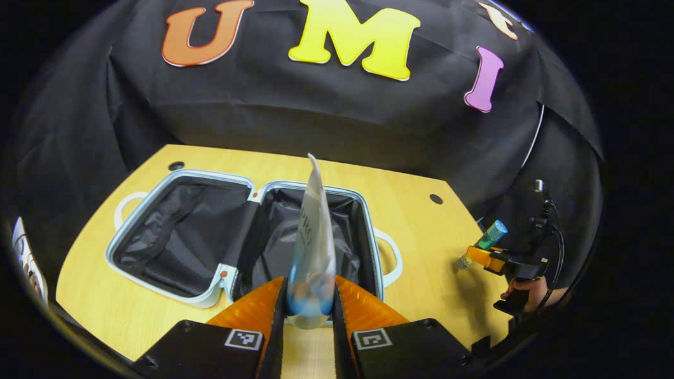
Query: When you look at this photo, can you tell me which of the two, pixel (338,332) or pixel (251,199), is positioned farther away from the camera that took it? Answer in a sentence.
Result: That would be pixel (251,199).
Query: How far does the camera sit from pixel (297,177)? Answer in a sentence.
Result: The depth is 0.554 meters.
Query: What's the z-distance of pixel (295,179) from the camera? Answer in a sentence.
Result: It's about 0.542 meters away.
